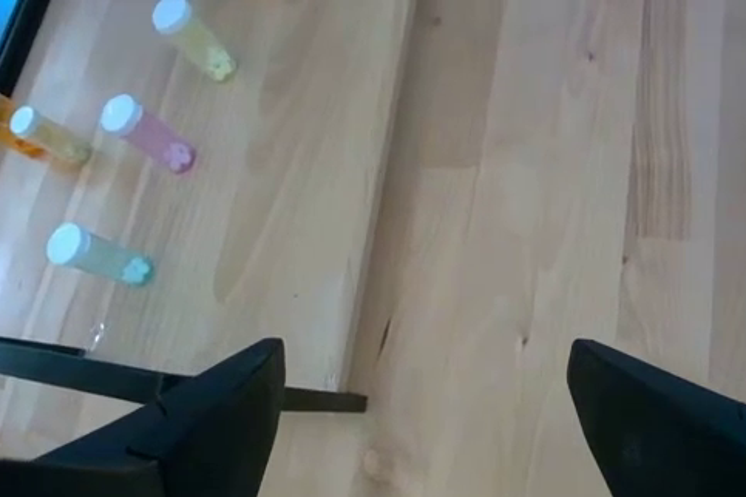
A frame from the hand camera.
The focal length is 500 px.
L/R offset from the fingertips to the small bottle @ [128, 122]	7 inches to the left
forward reach from the fingertips to the small bottle @ [128, 122]	9 inches
Image-frame vertical shift to point the jaws at the small bottle @ [128, 122]	up
